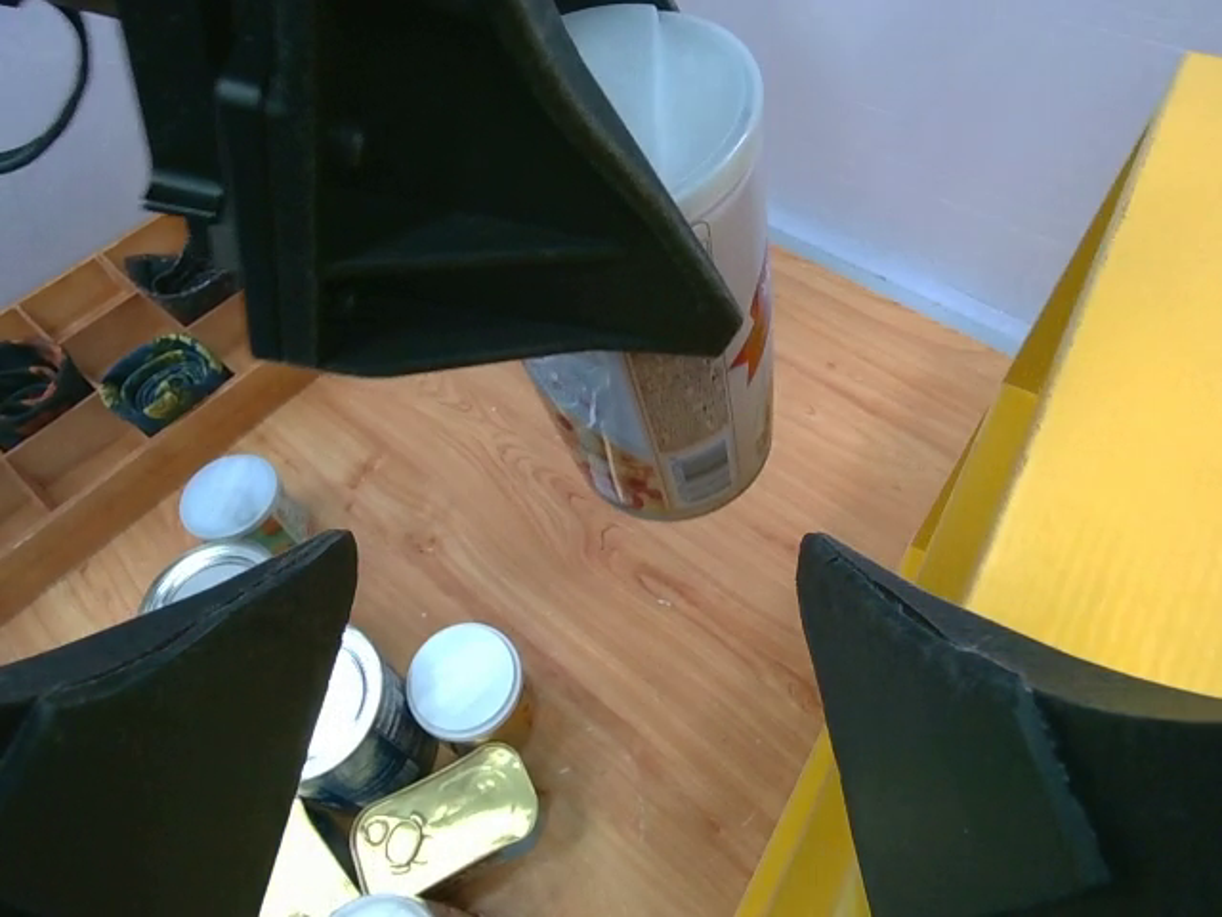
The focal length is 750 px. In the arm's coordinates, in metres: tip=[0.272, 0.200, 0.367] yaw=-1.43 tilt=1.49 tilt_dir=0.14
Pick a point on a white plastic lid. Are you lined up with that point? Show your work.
White plastic lid: pixel (464, 677)
Going straight down, the gripper lands at: (632, 838)
Gap right in the picture: about -0.092 m
Gap up in the picture: about 0.073 m
Picture right, in the arm's axes = (cos(yaw), sin(yaw)) = (cos(-1.43), sin(-1.43)) = (0.140, -0.990)
Picture up, in the arm's axes = (-sin(yaw), cos(yaw)) = (0.990, 0.140)
Move = gap right * picture right + gap up * picture up = -0.092 * (0.140, -0.990) + 0.073 * (0.990, 0.140) = (0.059, 0.101) m
New position = tip + move = (0.272, 0.200) + (0.059, 0.101) = (0.331, 0.301) m
Length of the move = sqrt(0.059^2 + 0.101^2) = 0.117 m
Lined up (within 0.02 m)? 0.117 >= 0.02, so no
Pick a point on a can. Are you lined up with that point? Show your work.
Can: pixel (371, 749)
Going straight down, the gripper lands at: (632, 838)
Gap right in the picture: about -0.134 m
Gap up in the picture: about 0.030 m
Picture right, in the arm's axes = (cos(yaw), sin(yaw)) = (cos(-1.43), sin(-1.43)) = (0.140, -0.990)
Picture up, in the arm's axes = (-sin(yaw), cos(yaw)) = (0.990, 0.140)
Move = gap right * picture right + gap up * picture up = -0.134 * (0.140, -0.990) + 0.030 * (0.990, 0.140) = (0.011, 0.137) m
New position = tip + move = (0.272, 0.200) + (0.011, 0.137) = (0.283, 0.337) m
Length of the move = sqrt(0.011^2 + 0.137^2) = 0.137 m
Lined up (within 0.02 m)? 0.137 >= 0.02, so no
